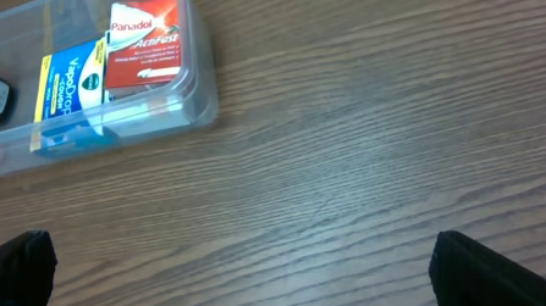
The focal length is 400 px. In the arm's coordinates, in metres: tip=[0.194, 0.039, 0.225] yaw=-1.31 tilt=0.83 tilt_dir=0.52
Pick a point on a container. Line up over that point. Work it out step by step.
Container: pixel (5, 42)
Where the gripper would land: (321, 258)
Offset right in the picture ≈ -0.305 m
Offset up in the picture ≈ 0.211 m
Picture right, in the arm's axes = (cos(yaw), sin(yaw)) = (cos(-1.31), sin(-1.31)) = (0.258, -0.966)
Picture up, in the arm's axes = (-sin(yaw), cos(yaw)) = (0.966, 0.258)
Move = offset right × picture right + offset up × picture up = -0.305 × (0.258, -0.966) + 0.211 × (0.966, 0.258) = (0.125, 0.349) m
New position = tip + move = (0.194, 0.039) + (0.125, 0.349) = (0.319, 0.388) m
Length of the move = √(0.125² + 0.349²) = 0.371 m
Lined up already (within 0.02 m)? 0.371 ≥ 0.02, so no
